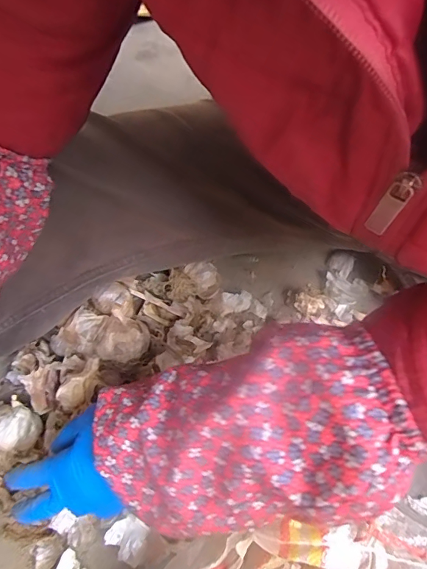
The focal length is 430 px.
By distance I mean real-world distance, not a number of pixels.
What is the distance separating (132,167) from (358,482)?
302 mm

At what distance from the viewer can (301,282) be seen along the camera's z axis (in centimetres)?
51.2

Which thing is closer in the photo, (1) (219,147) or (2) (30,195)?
(2) (30,195)

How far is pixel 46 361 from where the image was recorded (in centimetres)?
44.1

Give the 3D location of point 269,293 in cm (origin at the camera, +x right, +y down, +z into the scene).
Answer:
(6.6, 1.0, 50.6)

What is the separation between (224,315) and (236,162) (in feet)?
0.551

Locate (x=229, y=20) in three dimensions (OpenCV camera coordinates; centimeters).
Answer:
(0.6, -9.6, 15.7)

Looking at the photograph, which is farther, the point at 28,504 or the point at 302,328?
the point at 28,504

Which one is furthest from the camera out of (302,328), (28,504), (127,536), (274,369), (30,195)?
(127,536)

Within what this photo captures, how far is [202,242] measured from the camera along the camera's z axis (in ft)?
1.439

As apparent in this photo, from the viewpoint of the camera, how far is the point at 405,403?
228mm

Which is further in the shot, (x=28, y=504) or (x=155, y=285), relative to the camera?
(x=155, y=285)

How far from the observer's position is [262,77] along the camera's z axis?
172mm

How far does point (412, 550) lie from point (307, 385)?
20.7 centimetres

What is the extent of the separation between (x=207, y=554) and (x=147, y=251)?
0.266m

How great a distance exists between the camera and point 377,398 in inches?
9.27

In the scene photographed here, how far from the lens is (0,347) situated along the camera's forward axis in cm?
44.6

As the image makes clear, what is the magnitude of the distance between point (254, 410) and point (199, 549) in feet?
0.589

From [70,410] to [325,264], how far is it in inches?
12.74

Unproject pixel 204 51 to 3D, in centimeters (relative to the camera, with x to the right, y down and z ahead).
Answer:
(-0.4, -9.3, 17.3)

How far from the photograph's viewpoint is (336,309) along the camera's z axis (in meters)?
0.492

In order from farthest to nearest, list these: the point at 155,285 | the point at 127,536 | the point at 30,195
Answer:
the point at 155,285
the point at 127,536
the point at 30,195

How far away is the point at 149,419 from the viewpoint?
11.72 inches
